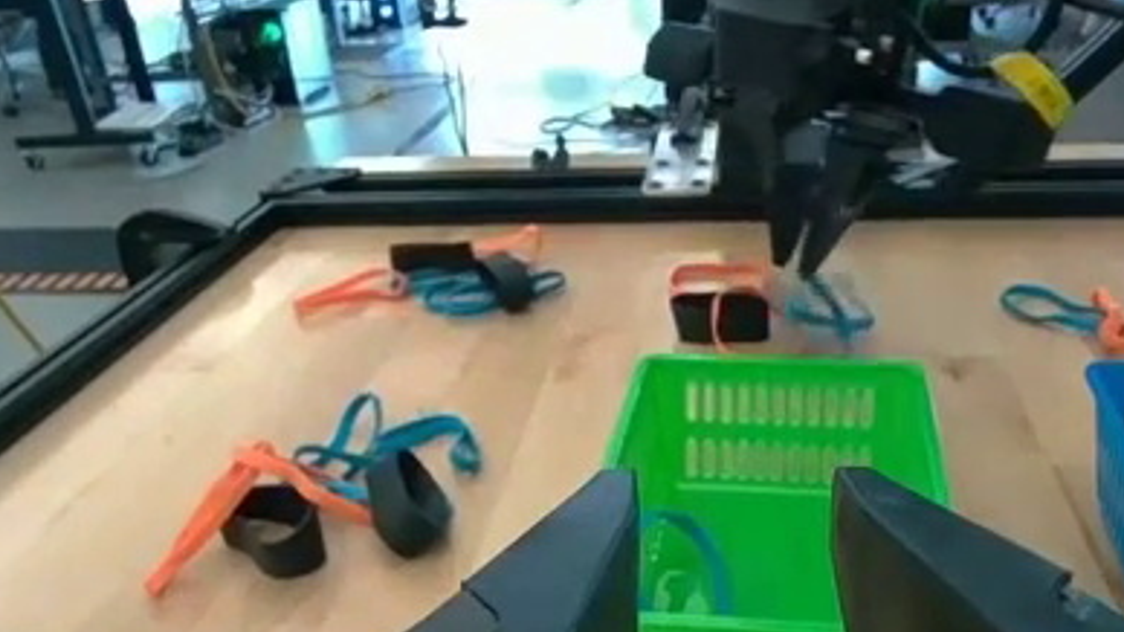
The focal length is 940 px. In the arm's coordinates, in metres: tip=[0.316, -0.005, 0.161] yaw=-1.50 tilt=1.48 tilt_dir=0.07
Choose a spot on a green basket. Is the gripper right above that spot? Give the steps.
Green basket: at (740, 430)
Spot straight below the gripper: below the image
Offset right in the image ≈ 0.018 m
Offset up in the image ≈ 0.246 m
Image right, in the arm's axes = (cos(yaw), sin(yaw)) = (cos(-1.50), sin(-1.50)) = (0.071, -0.997)
Image up, in the arm's axes = (-sin(yaw), cos(yaw)) = (0.997, 0.071)
Move = offset right · image right + offset up · image up = 0.018 · (0.071, -0.997) + 0.246 · (0.997, 0.071) = (0.247, 0.000) m
Goal = tip + move = (0.316, -0.005) + (0.247, 0.000) = (0.563, -0.005) m
Length of the move = √(0.247² + 0.000²) = 0.247 m
Lined up (within 0.02 m)? 0.247 ≥ 0.02, so no
